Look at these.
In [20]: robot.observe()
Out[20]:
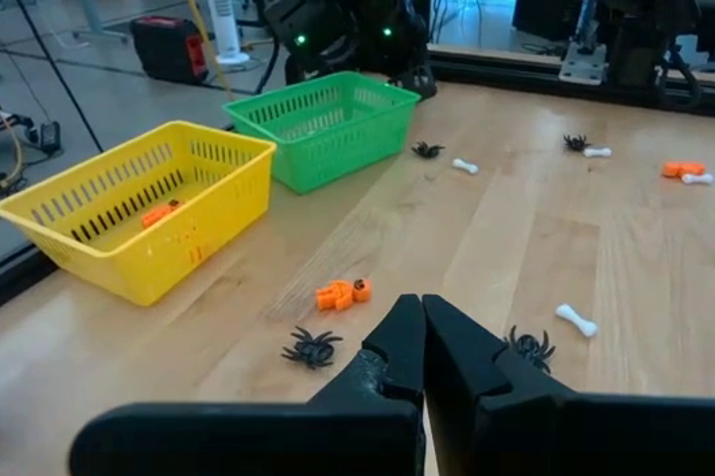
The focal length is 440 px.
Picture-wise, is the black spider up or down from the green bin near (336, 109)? Down
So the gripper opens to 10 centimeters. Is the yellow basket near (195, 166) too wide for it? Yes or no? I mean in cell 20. Yes
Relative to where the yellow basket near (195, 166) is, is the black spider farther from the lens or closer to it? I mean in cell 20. Closer
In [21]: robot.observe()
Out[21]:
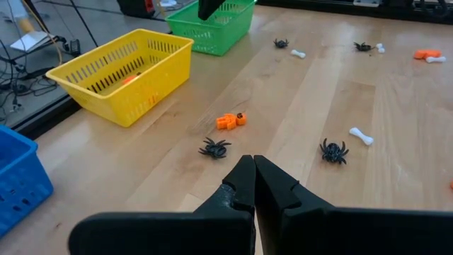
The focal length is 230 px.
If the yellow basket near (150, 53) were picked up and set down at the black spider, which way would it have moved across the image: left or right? Right
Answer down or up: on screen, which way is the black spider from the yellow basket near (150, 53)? Down
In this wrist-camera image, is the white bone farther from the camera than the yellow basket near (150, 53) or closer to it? Closer
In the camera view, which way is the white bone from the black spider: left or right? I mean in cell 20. Right
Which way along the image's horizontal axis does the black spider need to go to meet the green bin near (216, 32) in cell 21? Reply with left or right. Left
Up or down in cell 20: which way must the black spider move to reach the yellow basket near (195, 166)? Up
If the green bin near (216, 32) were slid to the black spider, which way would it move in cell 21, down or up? Down
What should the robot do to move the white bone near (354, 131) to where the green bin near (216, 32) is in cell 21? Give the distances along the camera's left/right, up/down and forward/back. Left 16 centimeters, up 16 centimeters, forward 13 centimeters
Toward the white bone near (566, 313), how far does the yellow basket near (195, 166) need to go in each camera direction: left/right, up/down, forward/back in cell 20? Right 27 centimeters, down 11 centimeters, back 11 centimeters
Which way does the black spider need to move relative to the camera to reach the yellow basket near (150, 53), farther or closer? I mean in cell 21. Farther
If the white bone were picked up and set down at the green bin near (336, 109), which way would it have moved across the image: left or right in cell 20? Left
